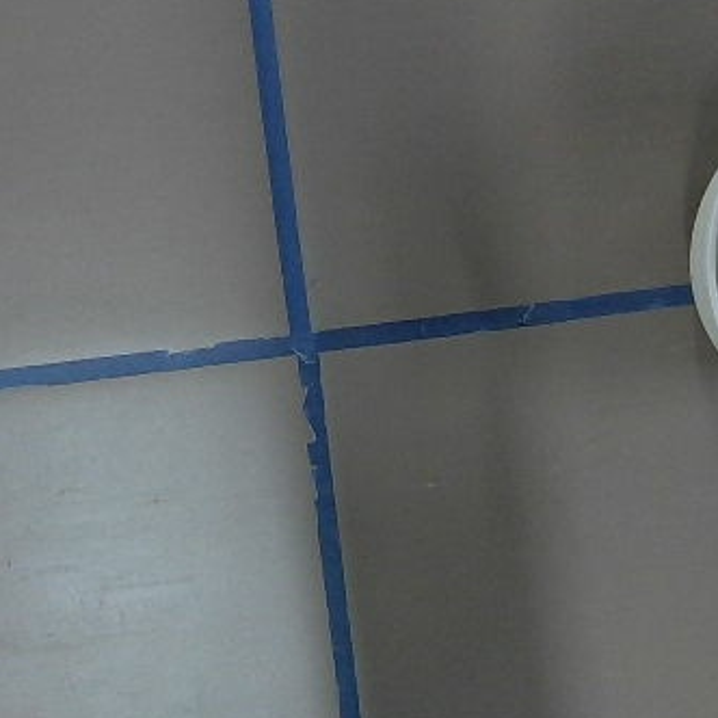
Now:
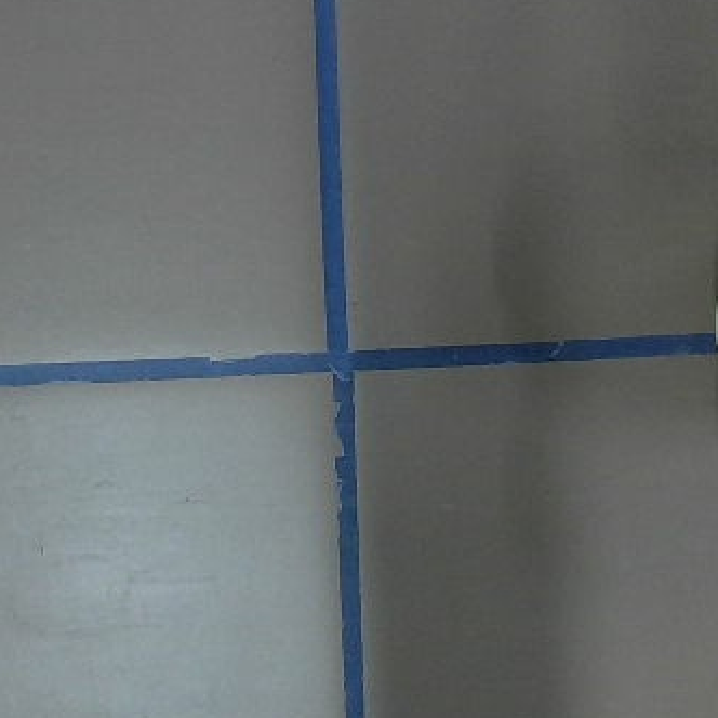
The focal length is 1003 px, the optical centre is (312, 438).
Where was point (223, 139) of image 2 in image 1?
[162, 119]
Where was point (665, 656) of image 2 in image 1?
[662, 620]
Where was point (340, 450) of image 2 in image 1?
[312, 436]
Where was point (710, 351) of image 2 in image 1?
[686, 303]
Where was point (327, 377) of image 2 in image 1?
[291, 361]
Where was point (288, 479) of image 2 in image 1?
[260, 470]
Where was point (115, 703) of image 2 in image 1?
[100, 717]
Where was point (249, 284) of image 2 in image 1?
[202, 270]
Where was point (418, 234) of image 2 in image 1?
[374, 204]
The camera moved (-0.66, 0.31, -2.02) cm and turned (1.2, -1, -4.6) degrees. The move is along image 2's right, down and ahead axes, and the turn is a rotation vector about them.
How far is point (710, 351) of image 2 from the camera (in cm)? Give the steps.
In image 1: (686, 303)
Lens distortion: small
Without the rotation = (686, 303) rotated by (-1.2, 1, 4.6) degrees = (714, 355)
Disparity in x = 714 − 710 = 4 px, too small to triangulate
Estimated depth ≈ 48.4 cm
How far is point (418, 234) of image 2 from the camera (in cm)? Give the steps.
In image 1: (374, 204)
Lens distortion: small
Without the rotation = (374, 204) rotated by (-1.2, 1, 4.6) degrees = (409, 232)
Disparity in x = 409 − 418 = -9 px, too small to triangulate
Estimated depth ≈ 47.5 cm
